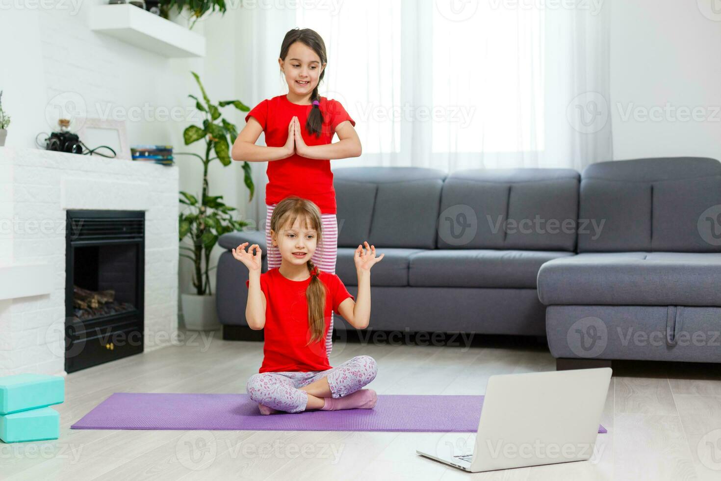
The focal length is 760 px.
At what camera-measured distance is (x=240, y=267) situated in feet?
12.5

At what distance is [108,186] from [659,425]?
2422 mm

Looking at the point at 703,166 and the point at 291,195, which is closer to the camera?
the point at 291,195

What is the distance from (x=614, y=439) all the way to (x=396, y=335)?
1927 millimetres

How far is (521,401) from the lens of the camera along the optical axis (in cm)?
180

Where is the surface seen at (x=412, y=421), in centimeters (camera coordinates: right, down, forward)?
(15, 54, 227)

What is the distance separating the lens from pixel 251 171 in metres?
4.72

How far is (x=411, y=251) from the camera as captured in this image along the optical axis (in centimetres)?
391

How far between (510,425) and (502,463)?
0.33 ft

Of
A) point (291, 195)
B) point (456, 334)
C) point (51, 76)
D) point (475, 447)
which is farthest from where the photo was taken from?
point (456, 334)

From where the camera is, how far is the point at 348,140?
8.23 ft

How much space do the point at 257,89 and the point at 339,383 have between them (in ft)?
9.33

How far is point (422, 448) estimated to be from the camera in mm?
2004

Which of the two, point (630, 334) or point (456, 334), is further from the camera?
point (456, 334)

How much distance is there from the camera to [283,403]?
2.31 m

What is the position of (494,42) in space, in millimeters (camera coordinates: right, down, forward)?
(777, -1144, 4402)

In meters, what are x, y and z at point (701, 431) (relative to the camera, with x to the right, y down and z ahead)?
(0.98, 0.55, 2.19)

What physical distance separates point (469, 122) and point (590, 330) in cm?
186

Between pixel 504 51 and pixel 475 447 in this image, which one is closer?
pixel 475 447

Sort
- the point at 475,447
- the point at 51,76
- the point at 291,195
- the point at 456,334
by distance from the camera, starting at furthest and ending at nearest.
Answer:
the point at 456,334 > the point at 51,76 > the point at 291,195 > the point at 475,447

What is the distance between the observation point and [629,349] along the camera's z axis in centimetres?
289

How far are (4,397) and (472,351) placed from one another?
218 cm

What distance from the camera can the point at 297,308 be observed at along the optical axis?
2.42 metres
